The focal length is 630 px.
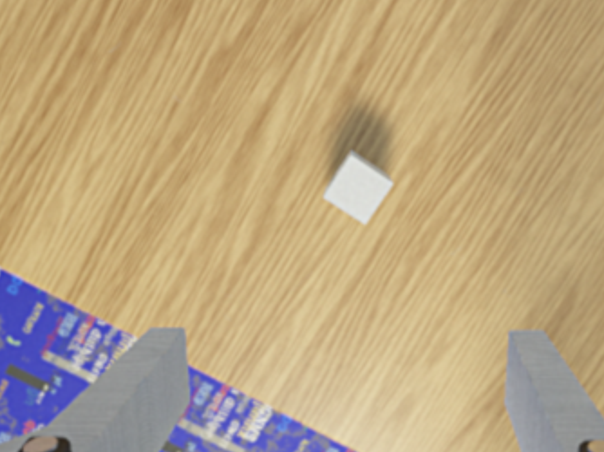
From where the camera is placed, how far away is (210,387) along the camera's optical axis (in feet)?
4.083

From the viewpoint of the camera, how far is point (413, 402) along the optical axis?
0.425m

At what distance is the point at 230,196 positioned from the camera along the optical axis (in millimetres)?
403

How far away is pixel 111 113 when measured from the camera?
397 millimetres

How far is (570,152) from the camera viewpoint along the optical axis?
1.244ft

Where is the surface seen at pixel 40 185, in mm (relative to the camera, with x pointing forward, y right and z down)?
(410, -155, -25)

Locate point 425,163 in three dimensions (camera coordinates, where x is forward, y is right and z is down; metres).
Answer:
(0.388, 0.078, -0.039)

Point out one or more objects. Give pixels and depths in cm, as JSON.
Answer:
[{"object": "block", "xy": [358, 187], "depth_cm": 36.6}]

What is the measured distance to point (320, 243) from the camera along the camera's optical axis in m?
0.405

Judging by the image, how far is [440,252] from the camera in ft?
1.313

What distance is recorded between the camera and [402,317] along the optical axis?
412 millimetres
